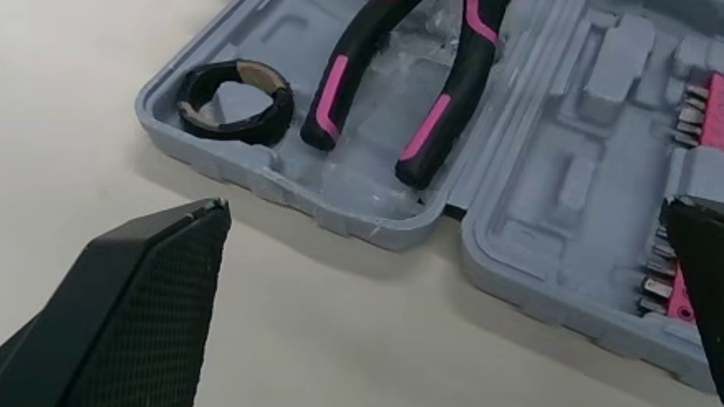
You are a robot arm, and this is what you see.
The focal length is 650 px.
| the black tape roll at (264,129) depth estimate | 236 millimetres. |
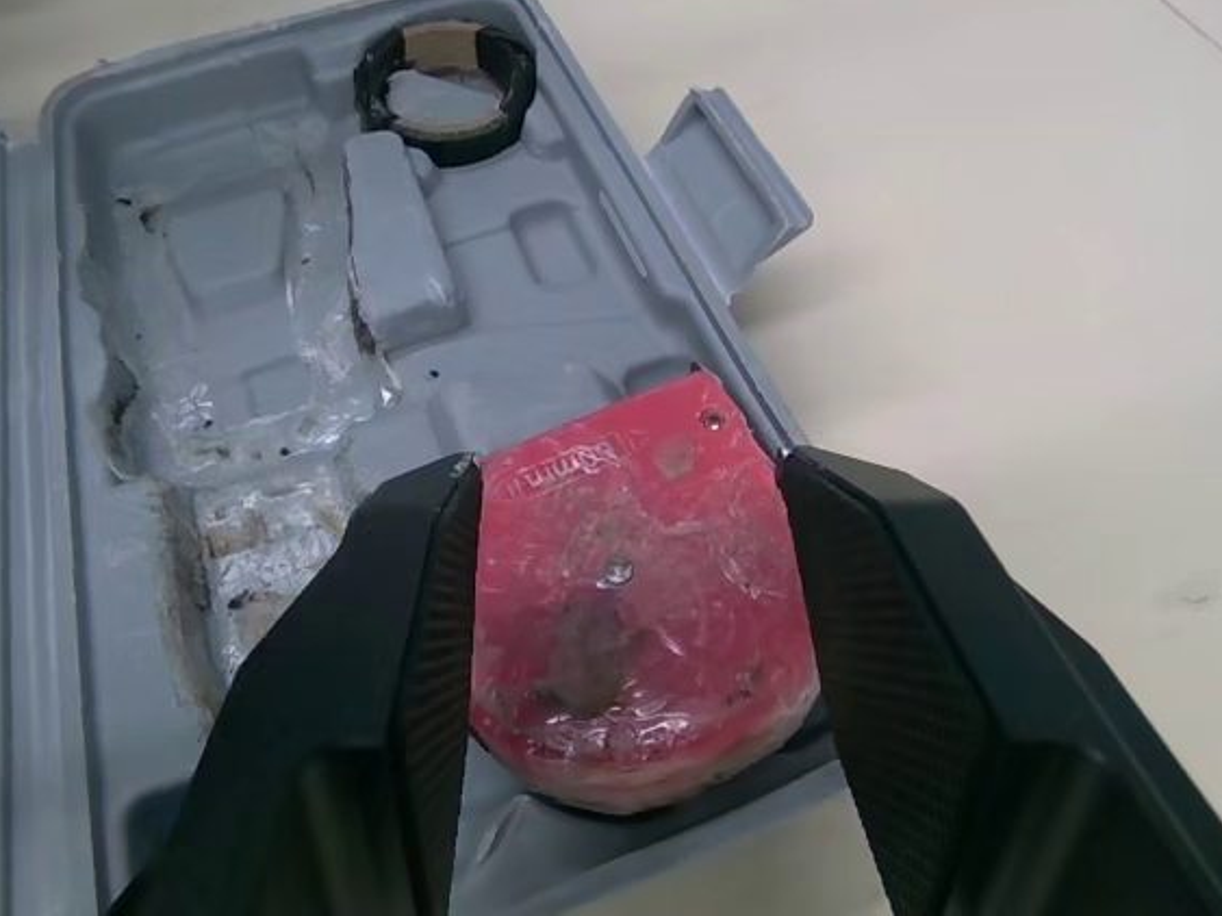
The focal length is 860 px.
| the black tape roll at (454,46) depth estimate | 214 millimetres. |
